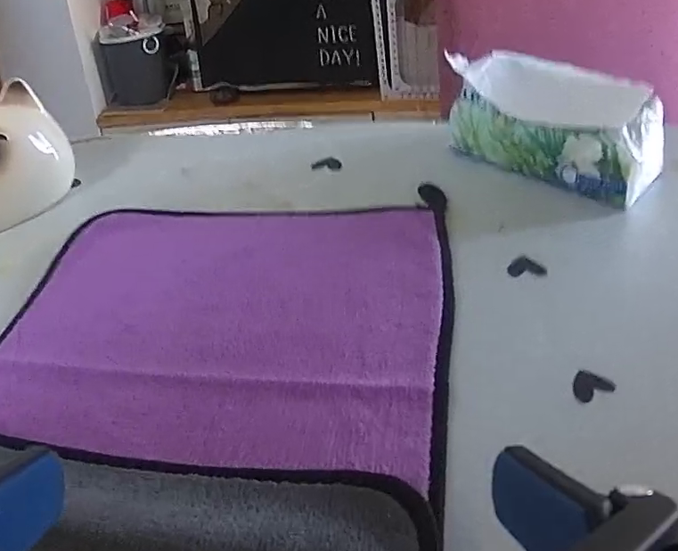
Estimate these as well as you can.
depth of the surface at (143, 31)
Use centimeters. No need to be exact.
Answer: about 208cm
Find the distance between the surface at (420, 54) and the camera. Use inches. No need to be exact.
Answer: about 76in
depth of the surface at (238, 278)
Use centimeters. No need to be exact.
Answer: about 44cm
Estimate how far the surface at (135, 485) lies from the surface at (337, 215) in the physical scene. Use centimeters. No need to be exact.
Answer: about 27cm
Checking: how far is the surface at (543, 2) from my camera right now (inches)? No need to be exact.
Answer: about 62in
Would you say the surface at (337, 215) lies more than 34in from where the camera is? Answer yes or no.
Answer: no
